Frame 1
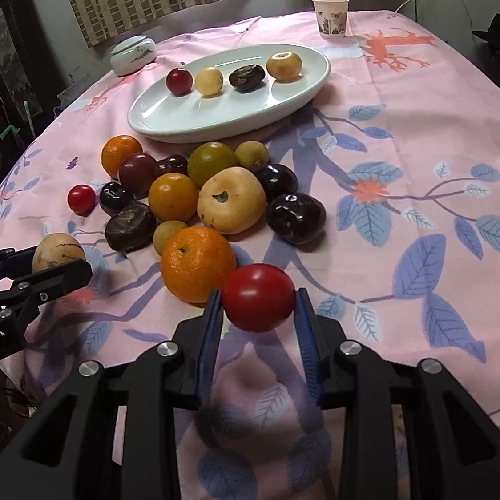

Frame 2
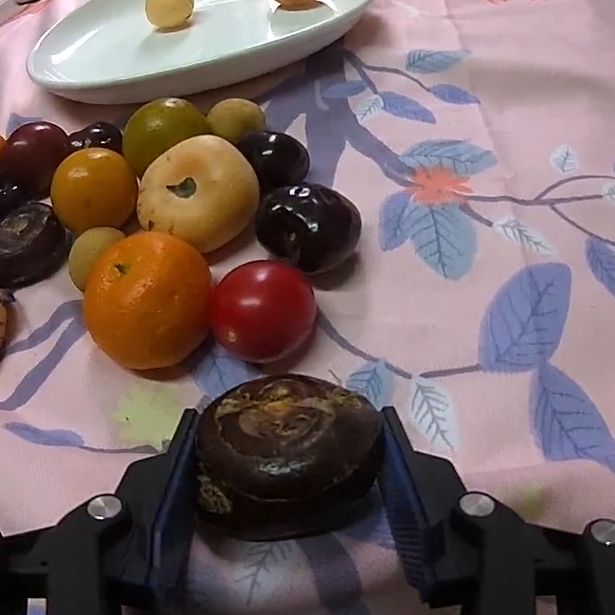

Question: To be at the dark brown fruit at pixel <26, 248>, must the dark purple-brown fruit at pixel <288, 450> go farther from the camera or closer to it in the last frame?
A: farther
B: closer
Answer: A: farther

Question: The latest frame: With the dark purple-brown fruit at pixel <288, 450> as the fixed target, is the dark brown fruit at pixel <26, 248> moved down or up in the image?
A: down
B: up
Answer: A: down

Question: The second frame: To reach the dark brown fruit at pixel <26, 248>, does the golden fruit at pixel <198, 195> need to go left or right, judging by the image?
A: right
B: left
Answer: B: left

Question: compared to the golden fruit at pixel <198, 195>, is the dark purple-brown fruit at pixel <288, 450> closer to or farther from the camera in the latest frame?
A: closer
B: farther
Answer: A: closer

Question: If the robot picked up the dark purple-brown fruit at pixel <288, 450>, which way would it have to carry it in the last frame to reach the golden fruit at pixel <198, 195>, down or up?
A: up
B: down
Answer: A: up

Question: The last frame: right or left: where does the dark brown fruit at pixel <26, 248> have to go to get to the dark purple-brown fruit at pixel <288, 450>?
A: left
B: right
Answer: B: right

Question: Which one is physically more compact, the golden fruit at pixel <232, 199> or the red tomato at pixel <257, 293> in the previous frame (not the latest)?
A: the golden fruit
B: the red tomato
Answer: B: the red tomato

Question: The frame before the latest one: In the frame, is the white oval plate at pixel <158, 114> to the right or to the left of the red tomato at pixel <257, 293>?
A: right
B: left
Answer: B: left

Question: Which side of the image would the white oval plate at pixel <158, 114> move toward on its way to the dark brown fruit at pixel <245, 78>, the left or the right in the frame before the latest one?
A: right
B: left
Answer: A: right

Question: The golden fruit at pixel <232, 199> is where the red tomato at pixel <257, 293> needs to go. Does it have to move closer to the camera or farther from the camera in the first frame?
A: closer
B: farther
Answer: B: farther

